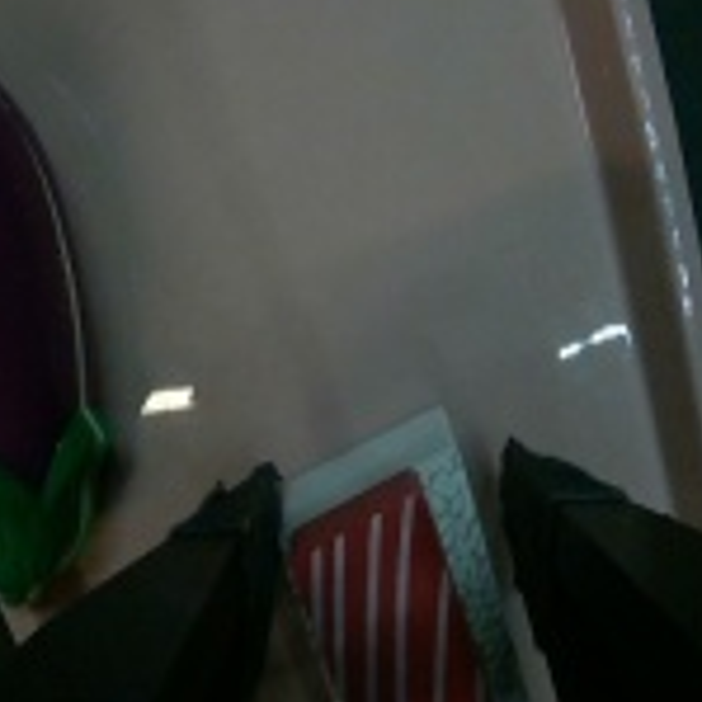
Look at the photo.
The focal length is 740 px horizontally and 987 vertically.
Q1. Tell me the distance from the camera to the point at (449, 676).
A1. 137 mm

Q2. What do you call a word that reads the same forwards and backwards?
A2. A palindrome

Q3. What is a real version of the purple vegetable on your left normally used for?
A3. It is normally cooked and eaten as food.

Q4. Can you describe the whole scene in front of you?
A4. I'm looking down at a smooth, pale, shiny surface with a raised edge on the right. A striped item sits between my two dark gripper fingers, and part of an eggplant shows at the left. The lighting is dim, with a couple of bright reflections on the surface.

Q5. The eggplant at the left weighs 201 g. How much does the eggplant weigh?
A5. 201 g

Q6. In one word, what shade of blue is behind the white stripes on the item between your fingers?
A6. Red, actually.

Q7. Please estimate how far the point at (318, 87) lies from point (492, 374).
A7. 59 mm

